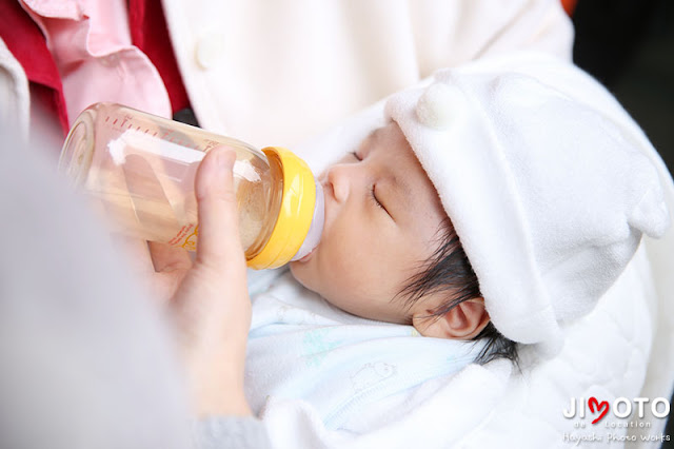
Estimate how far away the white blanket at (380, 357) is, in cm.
71.7
